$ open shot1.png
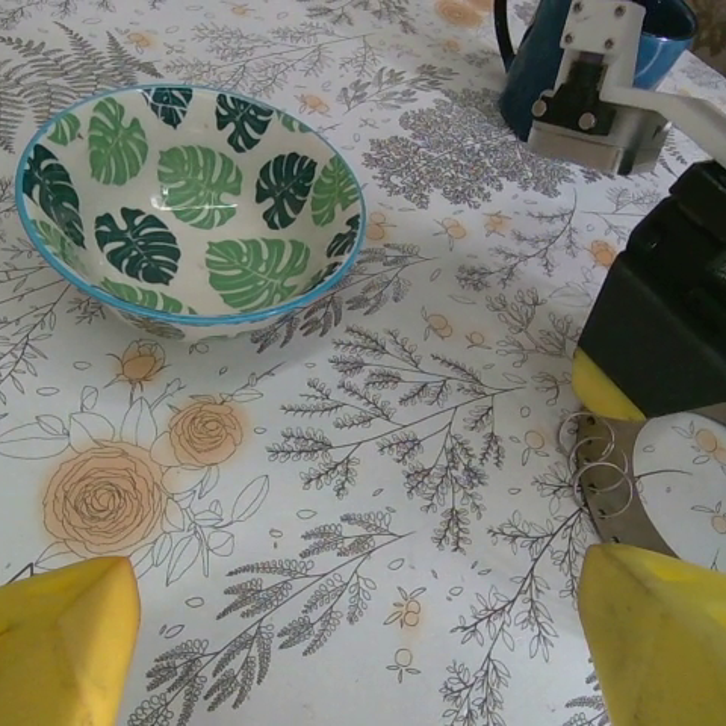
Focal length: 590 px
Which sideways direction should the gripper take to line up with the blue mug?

Right

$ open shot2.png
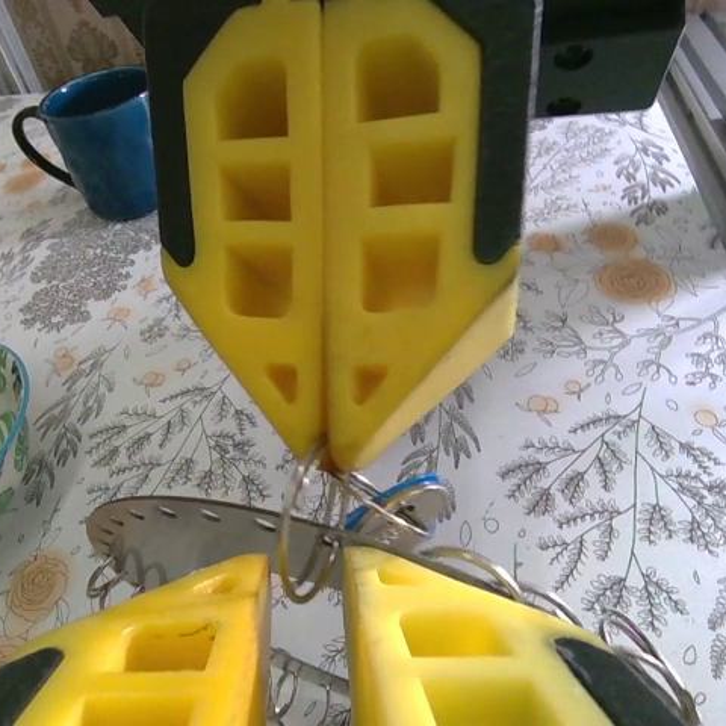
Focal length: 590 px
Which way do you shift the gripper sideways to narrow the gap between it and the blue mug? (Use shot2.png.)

Left

